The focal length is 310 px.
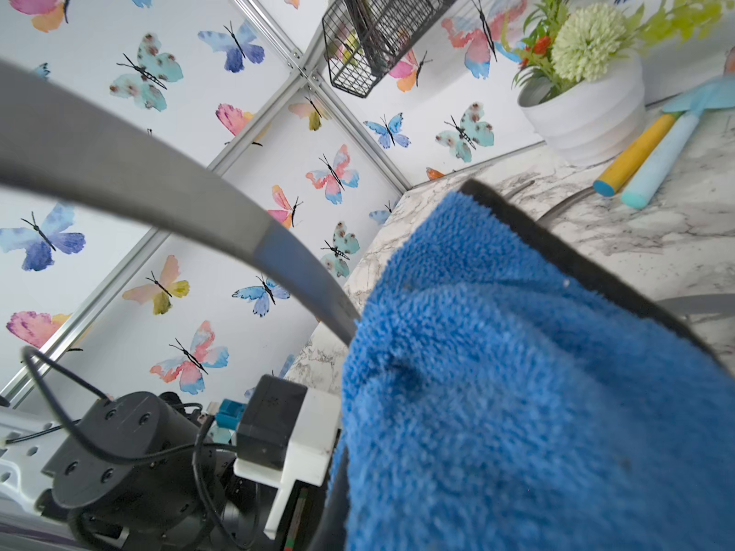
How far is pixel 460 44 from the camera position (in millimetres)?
524

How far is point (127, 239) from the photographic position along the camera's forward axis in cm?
63.3

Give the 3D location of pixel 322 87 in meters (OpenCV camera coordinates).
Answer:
(-0.111, -0.436, 0.767)

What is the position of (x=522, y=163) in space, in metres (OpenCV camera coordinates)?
(0.273, -0.182, 0.537)

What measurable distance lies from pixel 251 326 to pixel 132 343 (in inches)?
9.25

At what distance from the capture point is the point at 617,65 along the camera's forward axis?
31.6 cm

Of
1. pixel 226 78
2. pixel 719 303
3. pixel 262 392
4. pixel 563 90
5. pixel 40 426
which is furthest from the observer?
pixel 226 78

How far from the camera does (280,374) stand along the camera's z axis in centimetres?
78.4

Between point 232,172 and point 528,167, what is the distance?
62.0 cm

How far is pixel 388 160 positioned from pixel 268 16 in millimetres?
412

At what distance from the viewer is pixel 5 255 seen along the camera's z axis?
55.1cm

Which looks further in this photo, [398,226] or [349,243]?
[349,243]

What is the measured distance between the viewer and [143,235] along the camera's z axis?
60.1 centimetres

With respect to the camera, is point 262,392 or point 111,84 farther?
point 111,84

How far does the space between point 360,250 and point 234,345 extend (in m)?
0.398

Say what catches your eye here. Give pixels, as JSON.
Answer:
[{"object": "blade", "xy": [117, 182]}]

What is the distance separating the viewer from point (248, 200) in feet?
0.226

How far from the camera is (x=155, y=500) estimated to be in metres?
0.161
